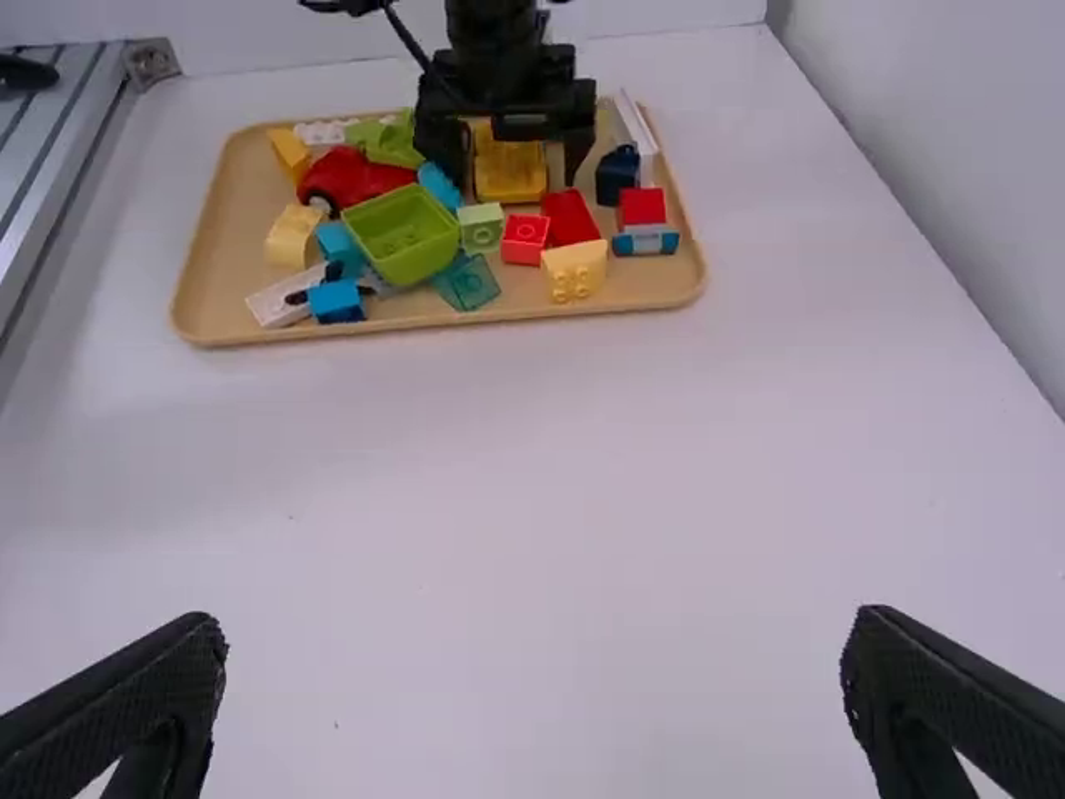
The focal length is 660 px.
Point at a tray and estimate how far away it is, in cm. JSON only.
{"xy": [416, 318], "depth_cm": 44.2}
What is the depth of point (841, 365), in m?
0.428
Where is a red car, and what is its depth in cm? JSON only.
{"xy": [353, 175], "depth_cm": 51.0}
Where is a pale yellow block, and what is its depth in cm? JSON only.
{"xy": [574, 270], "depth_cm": 44.3}
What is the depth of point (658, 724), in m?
0.303
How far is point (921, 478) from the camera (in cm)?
37.7
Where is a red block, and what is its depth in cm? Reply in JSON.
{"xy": [525, 238], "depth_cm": 46.9}
